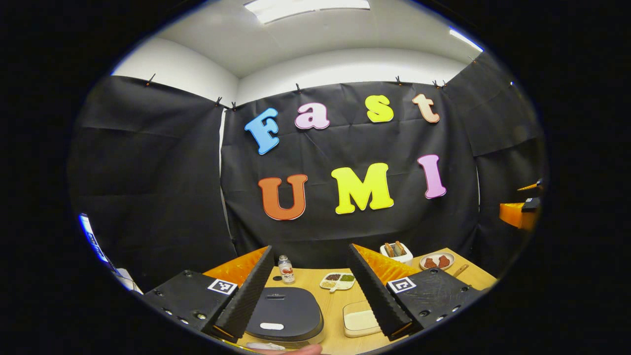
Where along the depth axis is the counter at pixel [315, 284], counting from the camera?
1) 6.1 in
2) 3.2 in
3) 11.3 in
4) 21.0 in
4
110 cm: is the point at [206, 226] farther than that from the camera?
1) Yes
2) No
2
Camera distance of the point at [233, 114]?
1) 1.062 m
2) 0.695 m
1
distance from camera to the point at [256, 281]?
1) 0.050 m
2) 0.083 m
2
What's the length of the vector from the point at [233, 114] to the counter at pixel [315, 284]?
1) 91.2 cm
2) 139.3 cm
2
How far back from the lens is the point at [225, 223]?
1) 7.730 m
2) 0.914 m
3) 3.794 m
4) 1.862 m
2
